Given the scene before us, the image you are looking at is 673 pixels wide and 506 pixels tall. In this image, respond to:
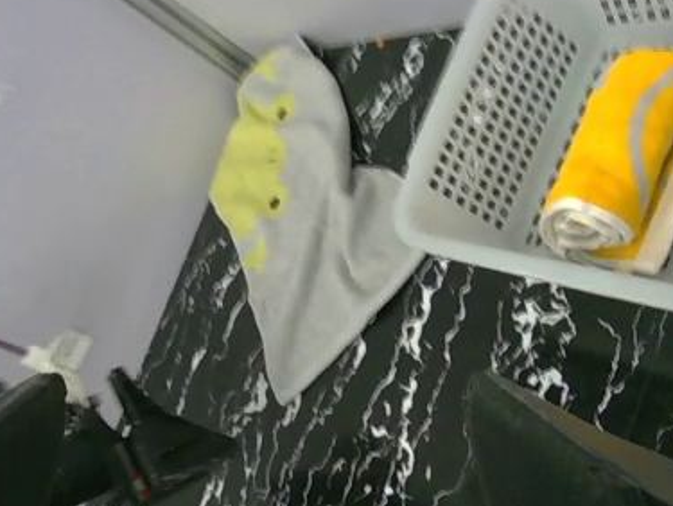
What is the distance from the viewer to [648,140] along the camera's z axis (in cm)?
46.3

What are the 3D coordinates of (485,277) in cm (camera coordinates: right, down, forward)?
(11.8, 2.0, 57.8)

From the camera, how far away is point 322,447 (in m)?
0.619

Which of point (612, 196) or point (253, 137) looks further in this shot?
point (253, 137)

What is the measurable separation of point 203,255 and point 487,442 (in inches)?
29.72

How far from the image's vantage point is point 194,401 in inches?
30.24

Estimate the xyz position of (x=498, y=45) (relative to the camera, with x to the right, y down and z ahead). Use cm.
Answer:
(11.9, -15.4, 54.5)

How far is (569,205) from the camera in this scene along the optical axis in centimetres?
46.1

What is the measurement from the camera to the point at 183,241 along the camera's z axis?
36.90 inches

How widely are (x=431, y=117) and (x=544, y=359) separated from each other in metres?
0.195

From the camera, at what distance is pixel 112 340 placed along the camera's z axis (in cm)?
88.3

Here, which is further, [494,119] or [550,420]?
[494,119]

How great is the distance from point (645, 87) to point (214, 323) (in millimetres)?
503

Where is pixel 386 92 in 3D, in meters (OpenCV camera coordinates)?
(0.051, -0.167, 0.752)

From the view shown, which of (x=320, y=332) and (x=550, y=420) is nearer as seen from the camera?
(x=550, y=420)

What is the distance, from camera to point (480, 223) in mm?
547

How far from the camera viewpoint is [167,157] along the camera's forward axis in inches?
35.86

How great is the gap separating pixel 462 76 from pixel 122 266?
525 millimetres

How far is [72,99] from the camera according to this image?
2.681 feet

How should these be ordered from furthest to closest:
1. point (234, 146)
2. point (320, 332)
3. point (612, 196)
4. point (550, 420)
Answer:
point (234, 146)
point (320, 332)
point (612, 196)
point (550, 420)

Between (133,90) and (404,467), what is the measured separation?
575mm

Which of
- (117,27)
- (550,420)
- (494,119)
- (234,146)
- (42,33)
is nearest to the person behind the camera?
(550,420)

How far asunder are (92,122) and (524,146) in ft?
1.715
